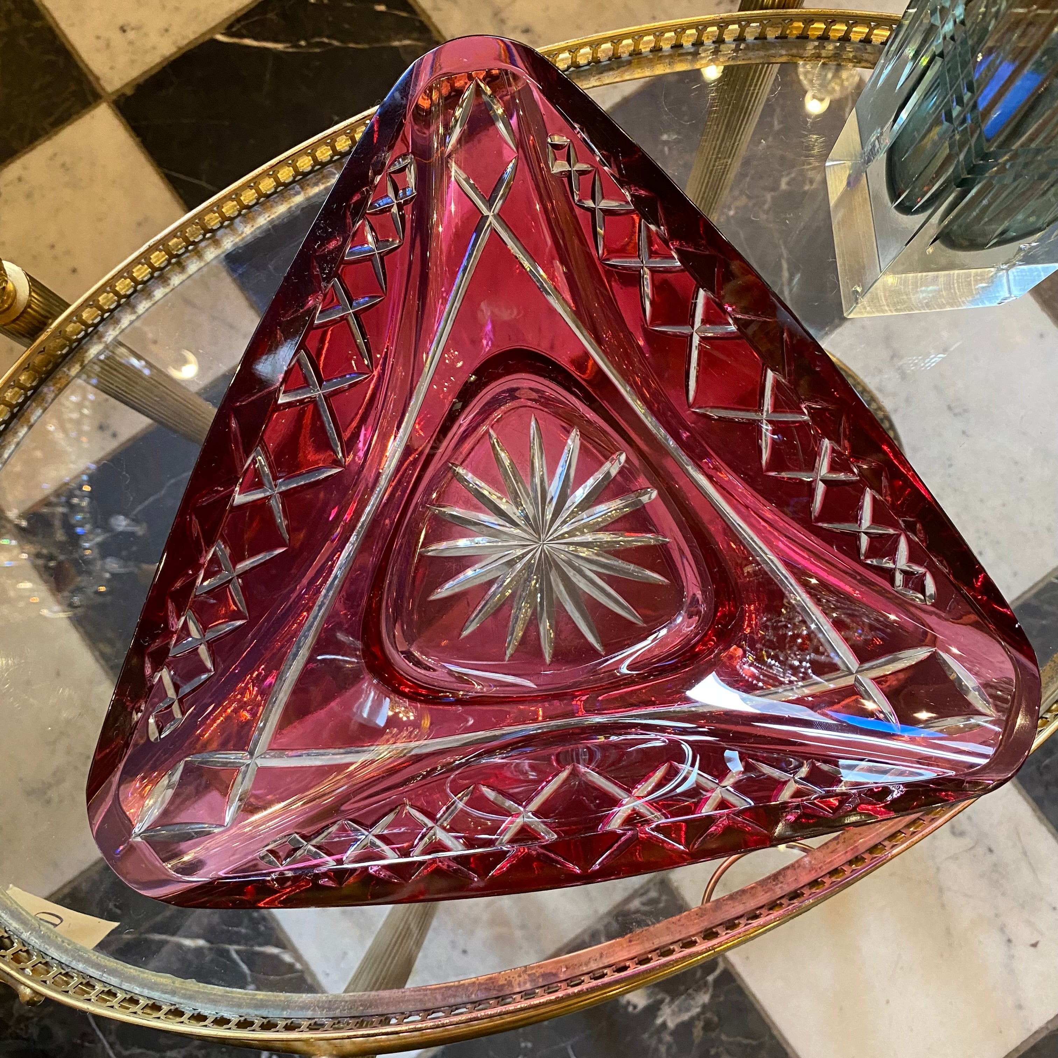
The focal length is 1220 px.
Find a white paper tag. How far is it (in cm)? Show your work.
Location: (63, 918)
Edge pixels: (7, 893), (104, 936)
Span in pixels = sqrt((104 - 7)^2 + (936 - 893)^2) = 106 px
Physical span ≈ 4.5 cm
Distance = focal length * physical span / span in pixels = 1220 * 4.5 / 106 = 51.8 cm
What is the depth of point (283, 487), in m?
0.431
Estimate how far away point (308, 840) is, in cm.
42.0
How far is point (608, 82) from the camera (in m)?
0.556
